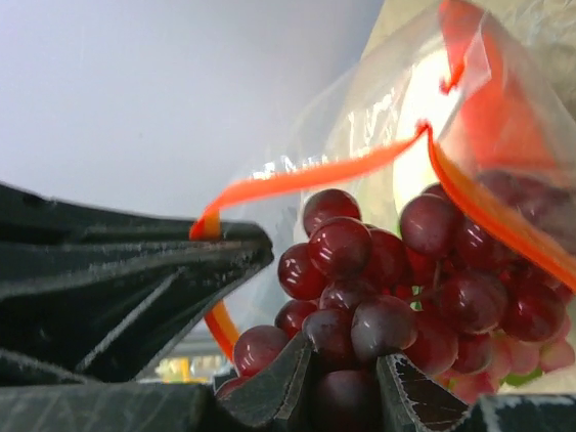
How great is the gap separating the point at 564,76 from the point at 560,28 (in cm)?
3.6

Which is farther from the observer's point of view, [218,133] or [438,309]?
[218,133]

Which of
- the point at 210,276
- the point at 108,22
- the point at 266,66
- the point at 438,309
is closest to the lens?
the point at 438,309

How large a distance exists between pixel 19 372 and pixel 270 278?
57.5 centimetres

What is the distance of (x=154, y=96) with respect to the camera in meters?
0.527

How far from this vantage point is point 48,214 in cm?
16.2

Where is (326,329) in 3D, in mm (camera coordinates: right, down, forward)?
(11, 31, 121)

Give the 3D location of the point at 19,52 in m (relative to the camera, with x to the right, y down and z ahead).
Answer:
(-0.255, -0.157, 0.472)

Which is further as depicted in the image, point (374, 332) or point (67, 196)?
point (67, 196)

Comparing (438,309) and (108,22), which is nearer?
(438,309)

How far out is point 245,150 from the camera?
59.8cm

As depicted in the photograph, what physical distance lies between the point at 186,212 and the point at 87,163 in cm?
13.6

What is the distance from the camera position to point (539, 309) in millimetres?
137

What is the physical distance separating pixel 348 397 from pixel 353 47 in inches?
19.86

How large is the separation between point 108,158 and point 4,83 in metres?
0.120

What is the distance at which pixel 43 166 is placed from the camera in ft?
1.803

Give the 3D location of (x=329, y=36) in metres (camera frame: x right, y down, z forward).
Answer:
(0.050, -0.210, 0.523)

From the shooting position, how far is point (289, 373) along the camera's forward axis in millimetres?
97

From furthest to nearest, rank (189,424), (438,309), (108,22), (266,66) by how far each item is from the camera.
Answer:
(266,66) → (108,22) → (438,309) → (189,424)

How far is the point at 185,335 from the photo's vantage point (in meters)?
0.184

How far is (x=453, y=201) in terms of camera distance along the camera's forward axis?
13.6cm

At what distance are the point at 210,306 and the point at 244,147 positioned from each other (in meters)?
0.433

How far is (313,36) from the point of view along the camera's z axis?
52.0 cm
